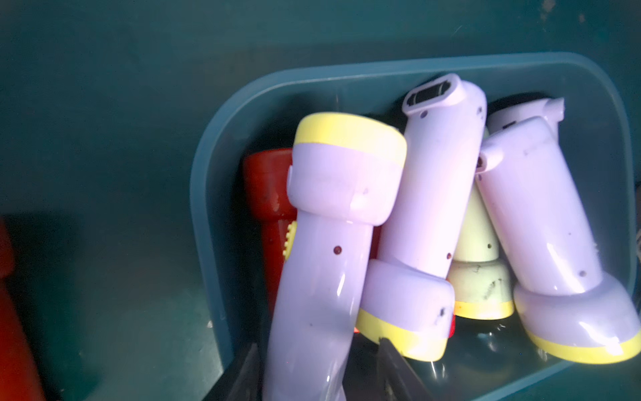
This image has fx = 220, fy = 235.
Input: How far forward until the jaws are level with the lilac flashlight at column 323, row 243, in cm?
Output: roughly 1 centimetre
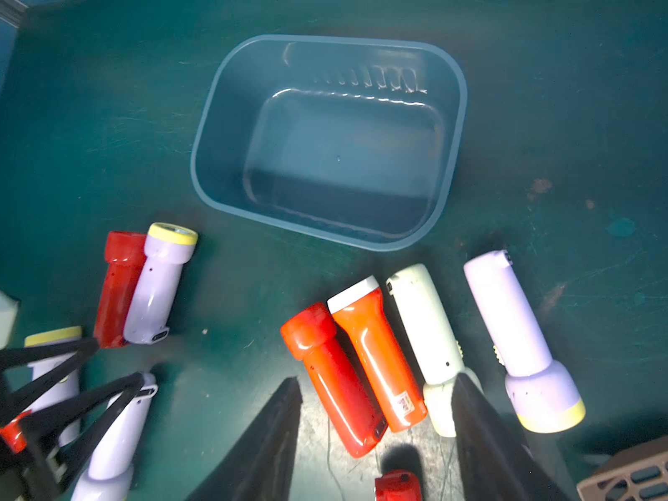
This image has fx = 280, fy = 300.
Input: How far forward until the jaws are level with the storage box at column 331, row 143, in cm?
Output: roughly 26 centimetres
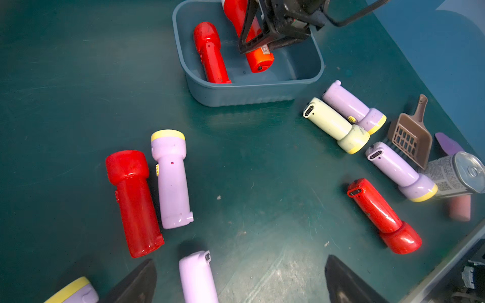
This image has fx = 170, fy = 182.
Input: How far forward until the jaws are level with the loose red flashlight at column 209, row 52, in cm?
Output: roughly 25 centimetres
